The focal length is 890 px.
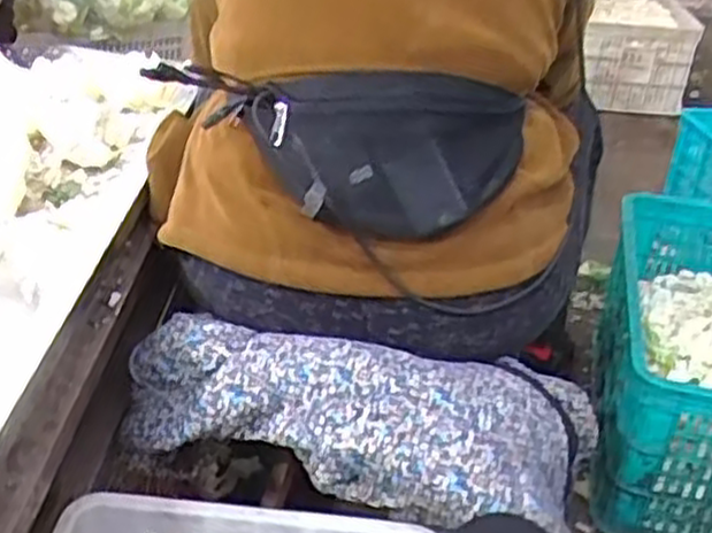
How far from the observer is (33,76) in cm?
136.1

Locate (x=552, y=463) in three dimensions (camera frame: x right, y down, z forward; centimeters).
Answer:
(18.5, 18.5, 83.5)

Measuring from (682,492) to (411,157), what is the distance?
2.084 feet

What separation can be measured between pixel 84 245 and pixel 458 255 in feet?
1.366

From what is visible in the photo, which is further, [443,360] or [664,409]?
[664,409]

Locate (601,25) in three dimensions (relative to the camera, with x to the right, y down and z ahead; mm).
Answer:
(738, -726, 2680)

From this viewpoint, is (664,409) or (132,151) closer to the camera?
(664,409)

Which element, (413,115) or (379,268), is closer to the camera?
(413,115)

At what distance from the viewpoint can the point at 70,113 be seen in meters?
1.202

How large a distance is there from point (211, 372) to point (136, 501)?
13.7cm

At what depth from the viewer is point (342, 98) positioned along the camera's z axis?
0.751m

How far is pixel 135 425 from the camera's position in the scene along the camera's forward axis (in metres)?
0.914

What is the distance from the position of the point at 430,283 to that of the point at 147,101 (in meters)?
0.728

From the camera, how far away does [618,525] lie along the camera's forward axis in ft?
3.859

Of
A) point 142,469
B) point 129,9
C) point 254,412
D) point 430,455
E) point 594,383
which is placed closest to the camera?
point 430,455

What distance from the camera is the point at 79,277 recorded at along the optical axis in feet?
2.903

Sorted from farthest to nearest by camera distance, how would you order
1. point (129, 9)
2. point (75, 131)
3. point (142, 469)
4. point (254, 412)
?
1. point (129, 9)
2. point (75, 131)
3. point (142, 469)
4. point (254, 412)

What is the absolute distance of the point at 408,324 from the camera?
0.857 m

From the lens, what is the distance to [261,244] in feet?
2.859

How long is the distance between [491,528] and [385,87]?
14.38 inches

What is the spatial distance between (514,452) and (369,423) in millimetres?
127

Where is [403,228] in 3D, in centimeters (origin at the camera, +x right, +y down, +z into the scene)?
(4.2, -3.4, 78.6)

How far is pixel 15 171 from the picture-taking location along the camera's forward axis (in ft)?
3.783
